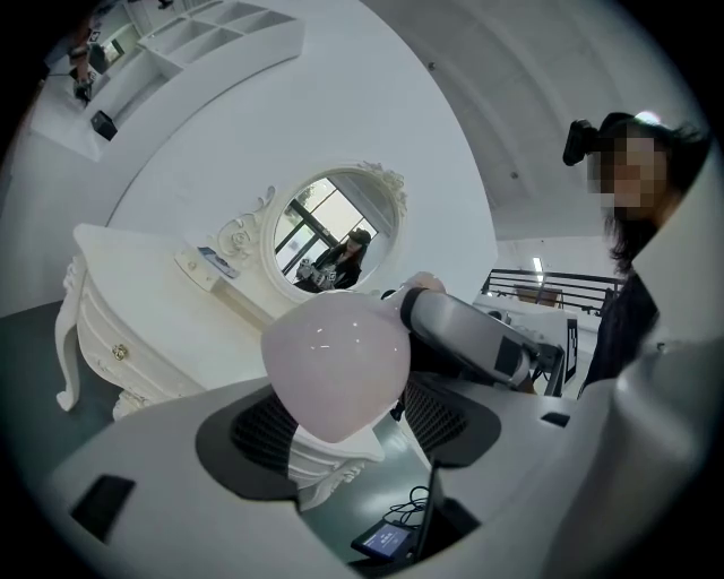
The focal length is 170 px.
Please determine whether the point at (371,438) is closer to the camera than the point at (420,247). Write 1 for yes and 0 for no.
1
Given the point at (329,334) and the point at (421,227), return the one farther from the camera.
the point at (421,227)
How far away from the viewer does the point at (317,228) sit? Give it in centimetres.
~68.8 cm
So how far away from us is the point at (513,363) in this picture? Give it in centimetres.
~7.3 cm
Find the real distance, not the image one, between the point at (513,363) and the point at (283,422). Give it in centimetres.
~12.8 cm
